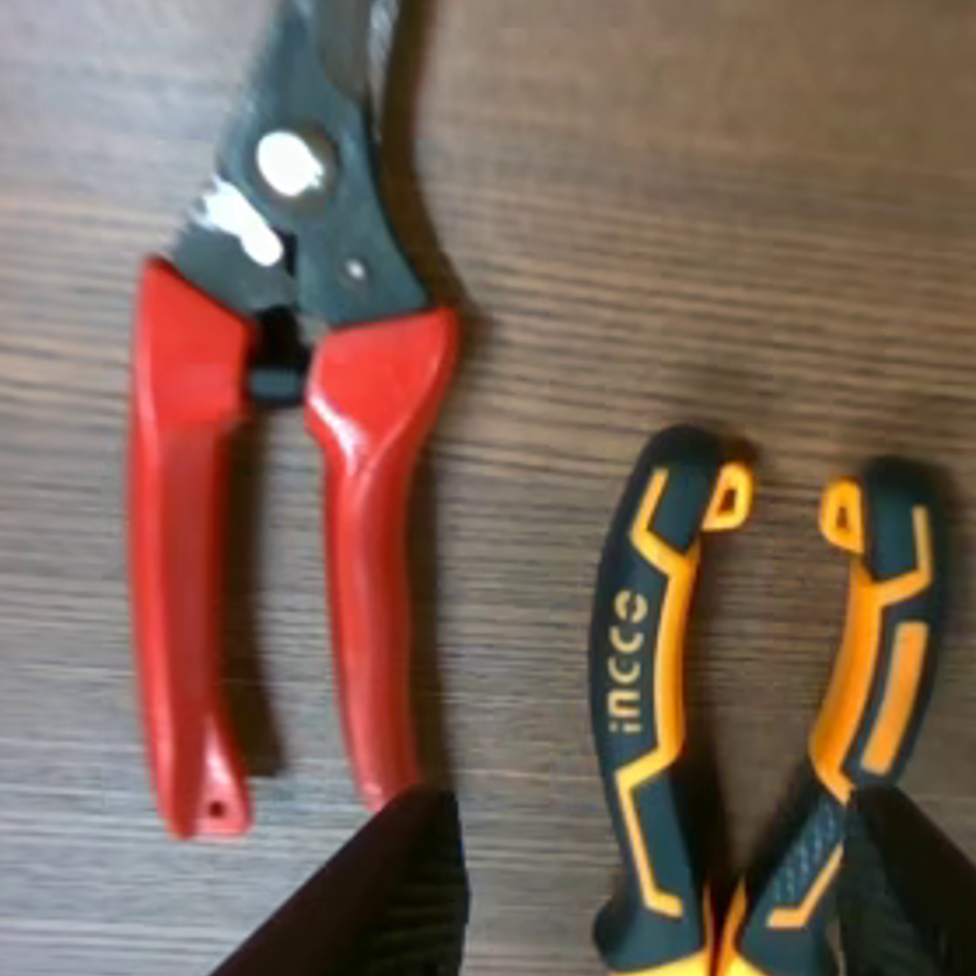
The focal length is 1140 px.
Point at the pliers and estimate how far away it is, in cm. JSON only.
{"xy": [292, 316], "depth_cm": 18.4}
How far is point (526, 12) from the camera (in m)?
0.182
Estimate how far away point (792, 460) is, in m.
0.194
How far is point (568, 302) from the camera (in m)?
0.190
